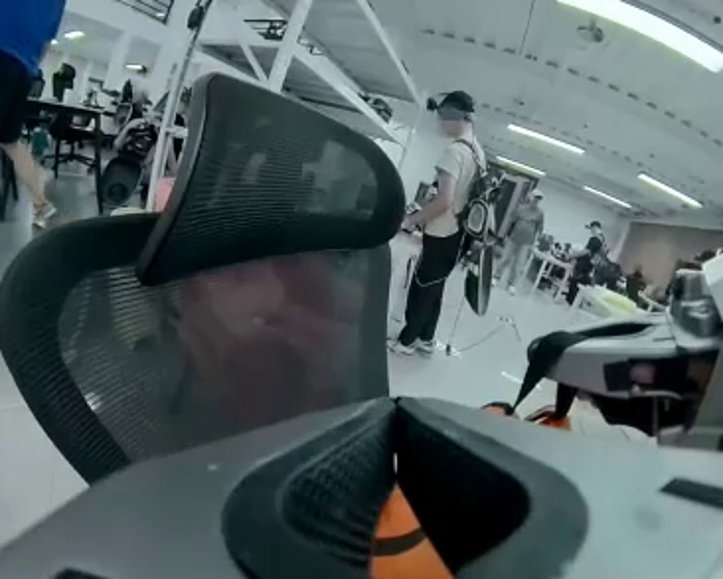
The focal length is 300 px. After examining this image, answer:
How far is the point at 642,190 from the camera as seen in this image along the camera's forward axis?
10.717 feet

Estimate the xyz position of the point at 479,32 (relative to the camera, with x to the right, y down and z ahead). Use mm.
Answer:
(1176, -2627, 2261)

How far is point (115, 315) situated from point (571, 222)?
16.529ft

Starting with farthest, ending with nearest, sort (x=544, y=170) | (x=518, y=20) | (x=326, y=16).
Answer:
(x=544, y=170) > (x=518, y=20) > (x=326, y=16)

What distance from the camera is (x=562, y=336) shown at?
0.646 feet

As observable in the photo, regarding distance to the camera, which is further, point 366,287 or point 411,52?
point 411,52

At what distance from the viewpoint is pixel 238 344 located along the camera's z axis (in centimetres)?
31.5

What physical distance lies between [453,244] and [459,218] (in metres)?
0.159

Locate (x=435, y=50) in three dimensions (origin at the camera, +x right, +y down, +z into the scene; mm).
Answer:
(808, -2712, 2693)

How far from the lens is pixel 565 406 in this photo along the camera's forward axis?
0.193 m

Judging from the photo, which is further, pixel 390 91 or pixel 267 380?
pixel 390 91

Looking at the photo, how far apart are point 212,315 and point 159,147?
1.353m

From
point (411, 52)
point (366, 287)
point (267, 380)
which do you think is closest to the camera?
point (267, 380)

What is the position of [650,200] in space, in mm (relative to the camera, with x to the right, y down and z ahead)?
(4445, -1262, 3268)

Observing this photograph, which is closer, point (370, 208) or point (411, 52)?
point (370, 208)

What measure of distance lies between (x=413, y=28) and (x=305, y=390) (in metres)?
3.775

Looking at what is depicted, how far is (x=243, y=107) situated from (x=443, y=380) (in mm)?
1949

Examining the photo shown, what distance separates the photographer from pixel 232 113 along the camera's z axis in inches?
7.60

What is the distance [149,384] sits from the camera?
0.229 metres

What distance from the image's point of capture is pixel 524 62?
2.377m

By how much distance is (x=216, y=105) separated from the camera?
17.2 centimetres

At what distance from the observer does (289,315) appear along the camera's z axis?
376 millimetres

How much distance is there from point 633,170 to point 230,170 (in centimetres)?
528.9
